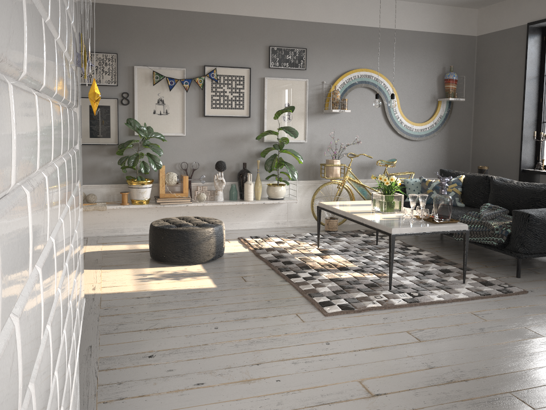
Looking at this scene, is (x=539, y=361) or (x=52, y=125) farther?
(x=539, y=361)

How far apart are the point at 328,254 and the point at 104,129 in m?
2.87

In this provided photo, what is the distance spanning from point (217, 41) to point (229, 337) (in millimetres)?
3964

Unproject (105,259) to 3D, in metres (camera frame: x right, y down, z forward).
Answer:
(-1.59, 0.51, 4.85)

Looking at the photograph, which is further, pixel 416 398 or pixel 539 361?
pixel 539 361

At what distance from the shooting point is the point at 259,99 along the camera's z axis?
6.20 m

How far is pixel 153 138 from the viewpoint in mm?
5876

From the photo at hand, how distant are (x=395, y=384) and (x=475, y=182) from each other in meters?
3.67

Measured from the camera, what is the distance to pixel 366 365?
278cm

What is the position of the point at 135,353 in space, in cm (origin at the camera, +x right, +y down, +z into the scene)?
(-77, 83, 289)

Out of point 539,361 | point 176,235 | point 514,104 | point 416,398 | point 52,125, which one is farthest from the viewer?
point 514,104

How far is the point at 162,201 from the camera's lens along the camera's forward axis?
5.71 meters

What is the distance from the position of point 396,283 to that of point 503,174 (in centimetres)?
346

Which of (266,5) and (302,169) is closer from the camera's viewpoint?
(266,5)

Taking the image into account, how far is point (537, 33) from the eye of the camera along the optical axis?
618cm

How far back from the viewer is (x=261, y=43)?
6101 millimetres

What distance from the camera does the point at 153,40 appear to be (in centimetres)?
570

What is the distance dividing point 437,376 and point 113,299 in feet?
7.56

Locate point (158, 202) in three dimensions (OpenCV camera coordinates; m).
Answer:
(-1.29, -0.03, 5.70)

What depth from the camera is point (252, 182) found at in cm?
630

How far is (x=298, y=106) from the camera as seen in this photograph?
6.35m

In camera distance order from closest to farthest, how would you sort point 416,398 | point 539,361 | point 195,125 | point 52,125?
1. point 52,125
2. point 416,398
3. point 539,361
4. point 195,125

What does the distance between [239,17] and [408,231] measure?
350cm
